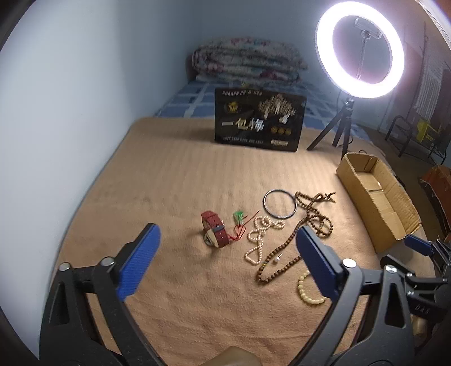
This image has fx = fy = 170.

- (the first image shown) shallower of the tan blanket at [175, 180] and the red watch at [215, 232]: The red watch
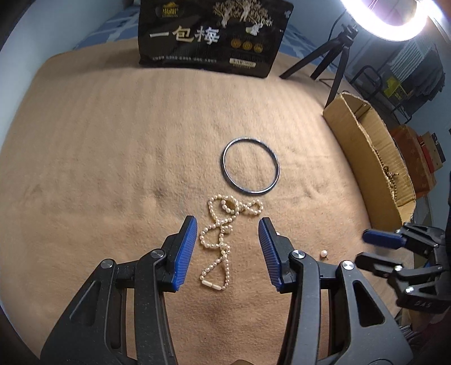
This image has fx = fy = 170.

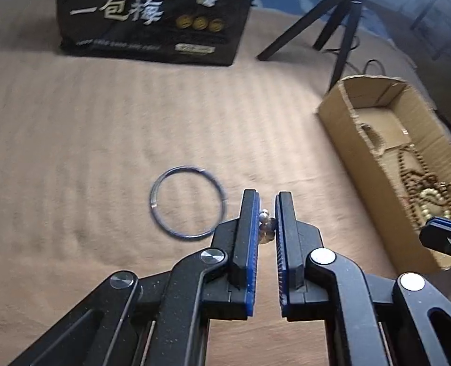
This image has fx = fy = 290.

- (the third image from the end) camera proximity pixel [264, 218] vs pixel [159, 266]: Pixel [159, 266]
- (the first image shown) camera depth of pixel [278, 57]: 85.5 centimeters
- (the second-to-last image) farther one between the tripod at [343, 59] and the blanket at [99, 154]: The tripod
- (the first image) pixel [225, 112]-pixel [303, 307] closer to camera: Pixel [303, 307]
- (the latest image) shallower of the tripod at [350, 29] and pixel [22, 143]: Pixel [22, 143]
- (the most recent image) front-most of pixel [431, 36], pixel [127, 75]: Pixel [127, 75]
